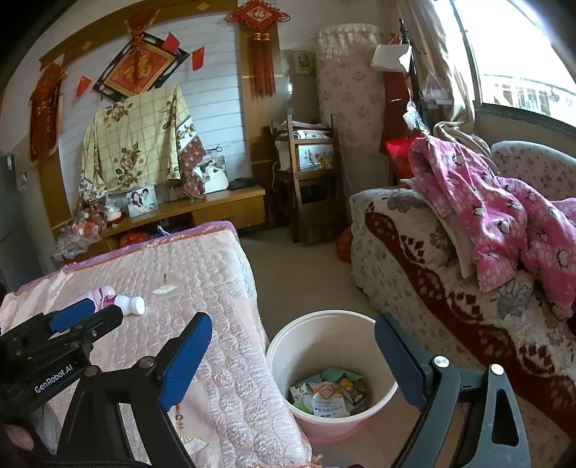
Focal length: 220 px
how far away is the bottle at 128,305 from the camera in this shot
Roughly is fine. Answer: It's roughly 38 cm from the lens.
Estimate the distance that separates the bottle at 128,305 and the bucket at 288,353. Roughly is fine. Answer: 38 cm
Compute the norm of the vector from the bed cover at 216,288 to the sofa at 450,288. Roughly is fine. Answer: 59 cm or so.
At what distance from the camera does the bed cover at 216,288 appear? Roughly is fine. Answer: Maybe 47 cm.
